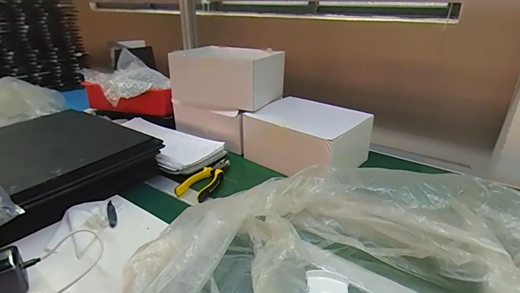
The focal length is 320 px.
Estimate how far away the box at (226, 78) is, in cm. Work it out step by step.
Opposite edges: (169, 74), (283, 82)
True size parallel to the image plane ≈ 30.9 cm
Size in pixels = sqrt((283 - 169)^2 + (82 - 74)^2) = 114 px
Distance from the camera = focal length * true size / size in pixels = 320 * 30.9 / 114 = 86.7 cm
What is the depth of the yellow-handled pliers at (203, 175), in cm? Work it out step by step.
Opposite edges: (177, 197), (228, 159)
True size parallel to the image plane ≈ 13.9 cm
Size in pixels = sqrt((228 - 177)^2 + (197 - 159)^2) = 64 px
Distance from the camera = focal length * true size / size in pixels = 320 * 13.9 / 64 = 69.5 cm
